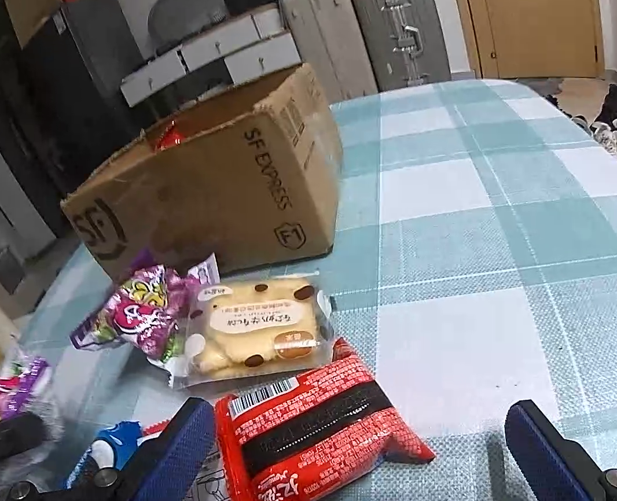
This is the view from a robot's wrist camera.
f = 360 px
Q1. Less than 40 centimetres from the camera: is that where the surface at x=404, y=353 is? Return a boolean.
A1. True

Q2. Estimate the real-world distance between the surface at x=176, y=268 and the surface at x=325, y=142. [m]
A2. 0.159 metres.

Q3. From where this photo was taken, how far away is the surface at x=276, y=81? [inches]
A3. 12.8 inches.

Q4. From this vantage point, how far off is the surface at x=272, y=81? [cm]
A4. 32.5 centimetres.

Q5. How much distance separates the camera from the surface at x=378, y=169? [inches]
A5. 12.7 inches.

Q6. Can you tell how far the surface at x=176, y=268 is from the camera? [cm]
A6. 27.4 centimetres.

